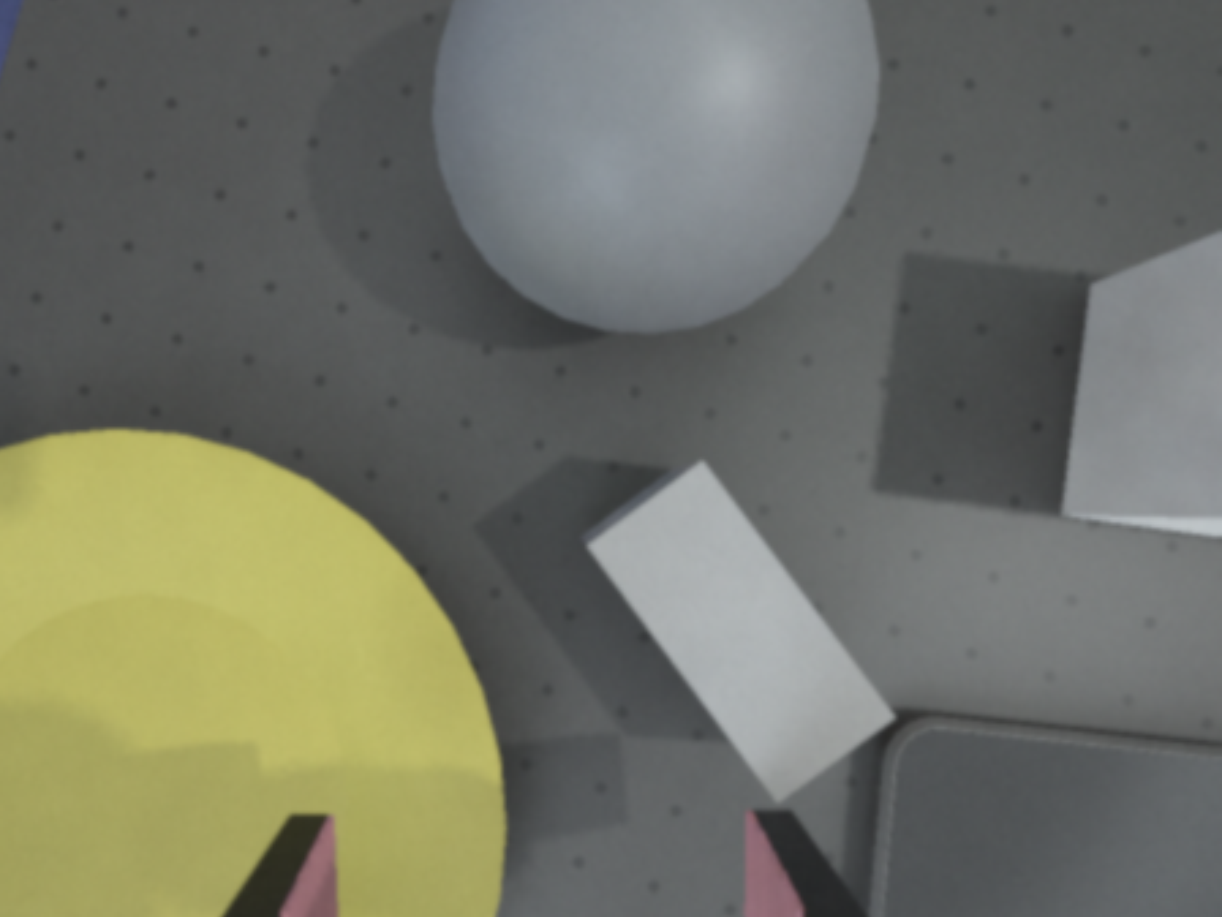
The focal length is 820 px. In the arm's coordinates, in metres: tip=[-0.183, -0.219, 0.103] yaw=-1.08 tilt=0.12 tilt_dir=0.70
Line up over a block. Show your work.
Block: pixel (738, 627)
Where the gripper would land: (544, 784)
Error right in the image ≈ 0.034 m
Error up in the image ≈ 0.038 m
Image right, in the arm's axes = (cos(yaw), sin(yaw)) = (cos(-1.08), sin(-1.08)) = (0.471, -0.882)
Image up, in the arm's axes = (-sin(yaw), cos(yaw)) = (0.882, 0.471)
Move = error right × image right + error up × image up = 0.034 × (0.471, -0.882) + 0.038 × (0.882, 0.471) = (0.050, -0.012) m
Goal = tip + move = (-0.183, -0.219) + (0.050, -0.012) = (-0.133, -0.231) m
Length of the move = √(0.050² + (-0.012)²) = 0.051 m
Already lined up (within 0.02 m)? 0.051 ≥ 0.02, so no
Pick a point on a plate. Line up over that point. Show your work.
Plate: pixel (142, 733)
Where the gripper would land: (544, 784)
Error right in the image ≈ -0.083 m
Error up in the image ≈ 0.012 m
Image right, in the arm's axes = (cos(yaw), sin(yaw)) = (cos(-1.08), sin(-1.08)) = (0.471, -0.882)
Image up, in the arm's axes = (-sin(yaw), cos(yaw)) = (0.882, 0.471)
Move = error right × image right + error up × image up = -0.083 × (0.471, -0.882) + 0.012 × (0.882, 0.471) = (-0.029, 0.079) m
Goal = tip + move = (-0.183, -0.219) + (-0.029, 0.079) = (-0.212, -0.140) m
Length of the move = √((-0.029)² + 0.079²) = 0.084 m
Already lined up (within 0.02 m)? 0.084 ≥ 0.02, so no
